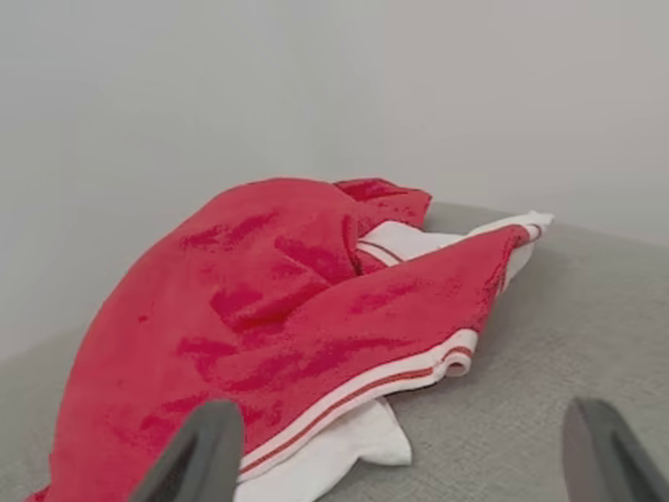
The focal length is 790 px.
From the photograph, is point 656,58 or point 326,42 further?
point 326,42

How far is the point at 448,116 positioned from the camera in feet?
2.41

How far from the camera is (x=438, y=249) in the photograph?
372mm

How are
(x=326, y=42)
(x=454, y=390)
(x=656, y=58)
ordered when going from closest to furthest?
(x=454, y=390), (x=656, y=58), (x=326, y=42)

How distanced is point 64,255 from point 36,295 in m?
0.06

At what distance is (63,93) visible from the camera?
879mm

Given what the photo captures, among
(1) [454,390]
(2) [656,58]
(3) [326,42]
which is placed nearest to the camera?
(1) [454,390]

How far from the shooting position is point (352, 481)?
0.31 m

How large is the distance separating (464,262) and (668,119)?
0.908 feet

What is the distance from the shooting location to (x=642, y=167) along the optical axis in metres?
0.58

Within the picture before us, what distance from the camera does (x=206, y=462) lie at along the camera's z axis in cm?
9.4

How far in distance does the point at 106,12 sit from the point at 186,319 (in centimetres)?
61.0

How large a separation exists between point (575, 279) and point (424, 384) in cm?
12.4

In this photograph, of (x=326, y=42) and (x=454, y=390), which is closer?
(x=454, y=390)

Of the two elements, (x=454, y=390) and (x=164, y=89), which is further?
(x=164, y=89)

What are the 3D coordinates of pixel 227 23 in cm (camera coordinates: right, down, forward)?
(-12.7, -26.9, 96.2)

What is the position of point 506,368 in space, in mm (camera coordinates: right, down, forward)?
(77, 53, 353)

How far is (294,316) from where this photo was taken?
1.236 ft

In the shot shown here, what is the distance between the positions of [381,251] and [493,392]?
102 millimetres

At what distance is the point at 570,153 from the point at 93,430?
0.44 meters

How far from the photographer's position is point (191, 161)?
98.6cm

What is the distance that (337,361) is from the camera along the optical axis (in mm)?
349

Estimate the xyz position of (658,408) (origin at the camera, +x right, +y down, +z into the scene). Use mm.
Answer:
(128, 63, 307)
